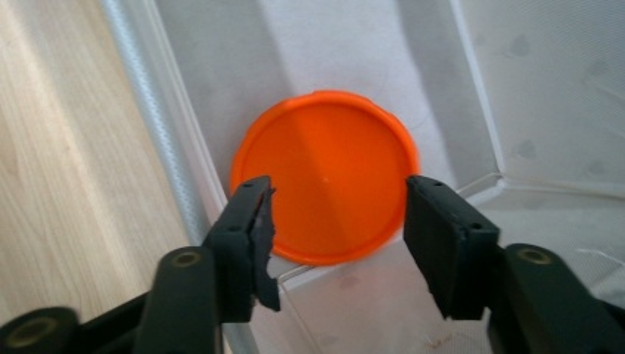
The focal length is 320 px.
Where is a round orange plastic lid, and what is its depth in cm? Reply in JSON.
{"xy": [330, 145], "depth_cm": 23.6}
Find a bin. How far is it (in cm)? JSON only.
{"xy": [496, 73], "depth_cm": 30.2}
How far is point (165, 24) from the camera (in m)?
0.257
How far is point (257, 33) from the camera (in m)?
0.273
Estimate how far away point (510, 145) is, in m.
0.311
